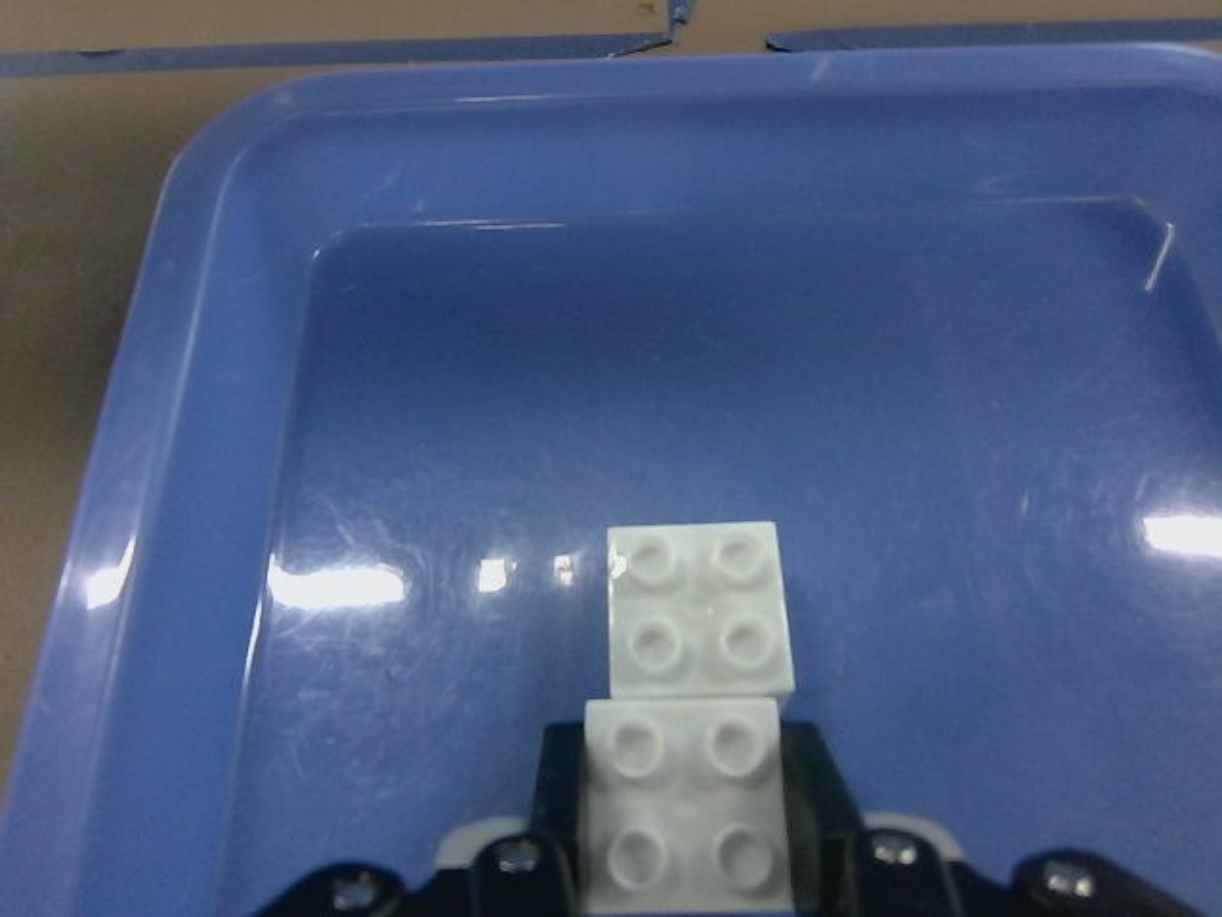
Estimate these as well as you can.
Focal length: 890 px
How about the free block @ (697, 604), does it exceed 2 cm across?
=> yes
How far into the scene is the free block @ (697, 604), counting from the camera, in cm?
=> 16.0 cm
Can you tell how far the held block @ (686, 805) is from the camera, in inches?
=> 5.6 in
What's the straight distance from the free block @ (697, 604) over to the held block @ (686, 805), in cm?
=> 3.5 cm
